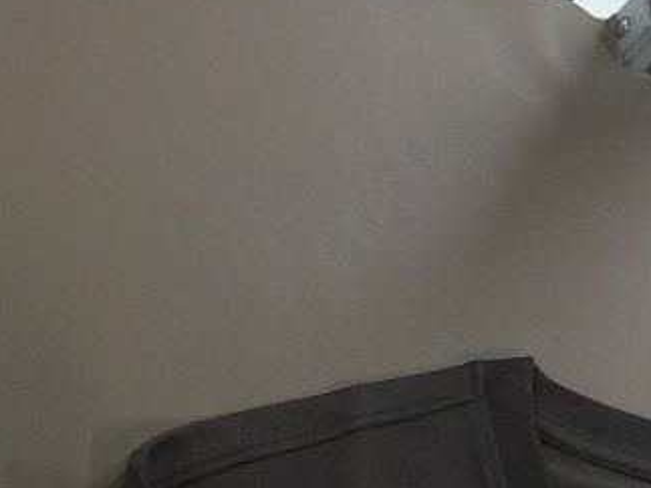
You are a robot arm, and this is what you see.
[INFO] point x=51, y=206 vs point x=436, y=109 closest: Point x=51, y=206
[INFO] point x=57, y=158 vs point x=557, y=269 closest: Point x=57, y=158
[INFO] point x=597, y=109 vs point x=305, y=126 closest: Point x=305, y=126
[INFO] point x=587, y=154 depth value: 0.420 metres
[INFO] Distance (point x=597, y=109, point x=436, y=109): 0.084 metres
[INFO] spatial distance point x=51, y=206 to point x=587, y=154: 0.235 metres
